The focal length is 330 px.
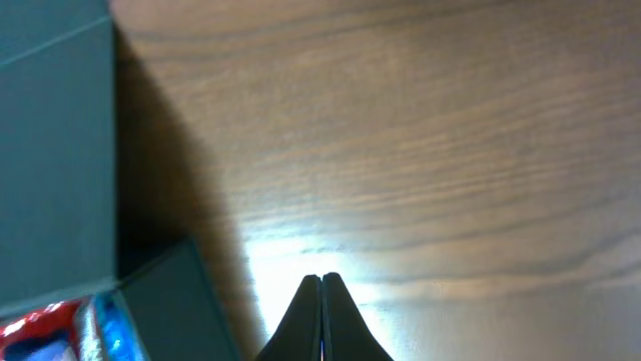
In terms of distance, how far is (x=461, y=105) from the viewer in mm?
209

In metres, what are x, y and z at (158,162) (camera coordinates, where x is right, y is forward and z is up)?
(-0.119, 0.243, 0.012)

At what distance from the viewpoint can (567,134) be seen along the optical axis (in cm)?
20.3

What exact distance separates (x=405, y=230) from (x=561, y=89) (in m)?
0.131

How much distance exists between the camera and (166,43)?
0.745ft

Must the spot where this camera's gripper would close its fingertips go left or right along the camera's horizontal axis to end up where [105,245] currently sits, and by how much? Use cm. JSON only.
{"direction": "left", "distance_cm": 11.7}

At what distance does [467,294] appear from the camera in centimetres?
22.9

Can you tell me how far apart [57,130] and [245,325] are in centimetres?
19.1

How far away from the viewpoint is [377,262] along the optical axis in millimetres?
233

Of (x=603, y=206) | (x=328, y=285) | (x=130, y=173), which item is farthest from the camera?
(x=130, y=173)

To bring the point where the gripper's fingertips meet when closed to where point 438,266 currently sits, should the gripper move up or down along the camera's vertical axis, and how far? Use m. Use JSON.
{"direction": "down", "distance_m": 0.027}

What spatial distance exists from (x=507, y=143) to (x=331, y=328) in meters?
0.195

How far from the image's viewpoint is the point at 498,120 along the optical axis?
0.207 metres

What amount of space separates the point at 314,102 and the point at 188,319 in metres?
0.167

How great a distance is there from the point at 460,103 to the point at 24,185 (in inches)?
11.09

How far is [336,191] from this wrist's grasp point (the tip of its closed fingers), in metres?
0.137

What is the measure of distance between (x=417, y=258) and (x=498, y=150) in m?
0.090

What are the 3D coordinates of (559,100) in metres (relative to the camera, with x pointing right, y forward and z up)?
(0.151, 0.201, 0.049)

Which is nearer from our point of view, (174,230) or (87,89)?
(87,89)

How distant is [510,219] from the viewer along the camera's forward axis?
21.6 cm

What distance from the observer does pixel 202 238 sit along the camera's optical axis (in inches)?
9.77

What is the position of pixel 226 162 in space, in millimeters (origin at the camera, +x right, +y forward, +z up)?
(-66, 236, 12)

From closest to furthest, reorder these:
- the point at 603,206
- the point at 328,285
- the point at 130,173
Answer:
the point at 328,285, the point at 603,206, the point at 130,173

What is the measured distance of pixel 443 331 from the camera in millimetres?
236

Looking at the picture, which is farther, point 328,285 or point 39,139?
point 39,139

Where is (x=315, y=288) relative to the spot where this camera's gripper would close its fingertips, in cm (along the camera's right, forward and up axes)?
(0.0, -1.1, 0.7)
